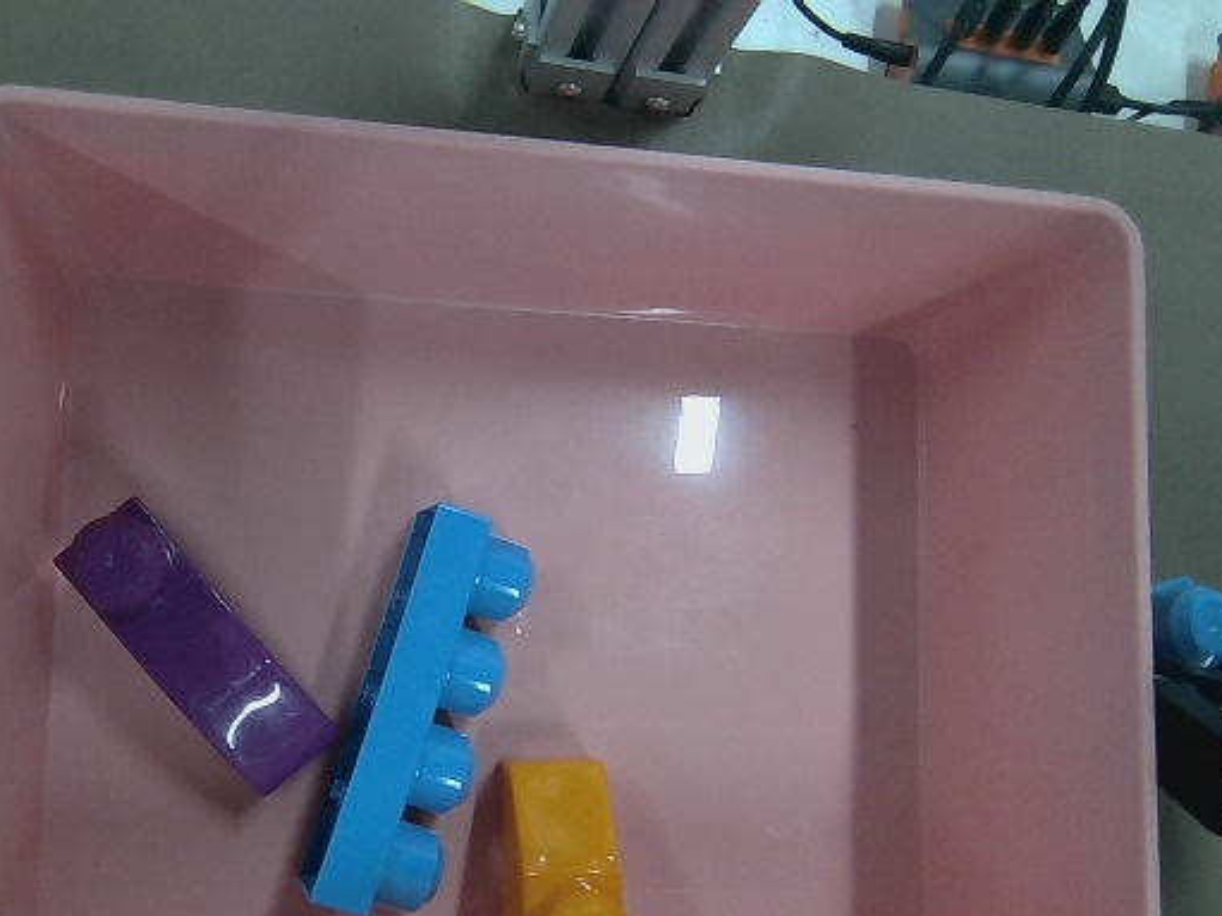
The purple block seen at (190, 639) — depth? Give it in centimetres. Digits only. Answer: 33.2
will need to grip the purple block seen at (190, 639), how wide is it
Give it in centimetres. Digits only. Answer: 3.1
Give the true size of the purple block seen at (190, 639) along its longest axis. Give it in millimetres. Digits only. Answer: 97
